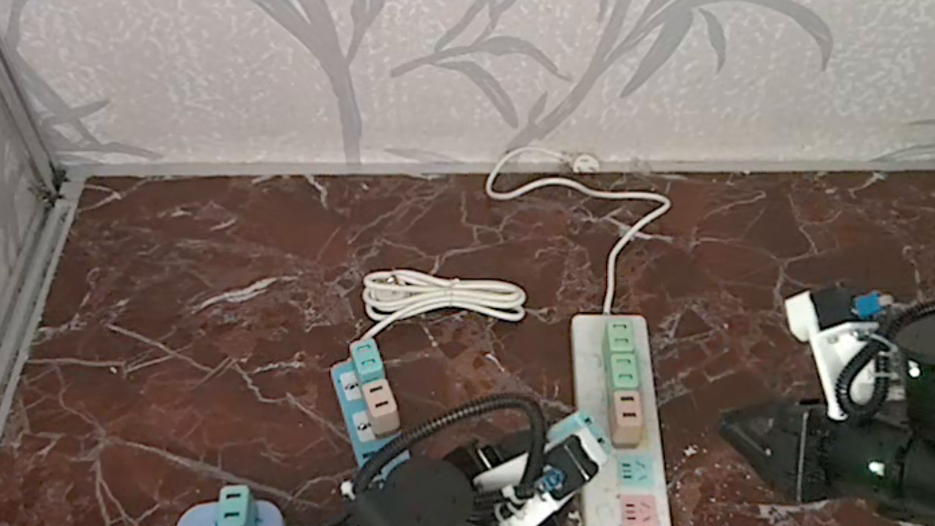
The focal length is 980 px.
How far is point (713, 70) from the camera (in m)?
1.191
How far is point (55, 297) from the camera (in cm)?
112.7
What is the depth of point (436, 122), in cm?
124.2
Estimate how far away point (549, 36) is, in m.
1.148
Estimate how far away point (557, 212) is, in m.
1.214
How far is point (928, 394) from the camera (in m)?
0.578
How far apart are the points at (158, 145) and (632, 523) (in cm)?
76.5
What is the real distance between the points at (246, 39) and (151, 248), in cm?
27.2
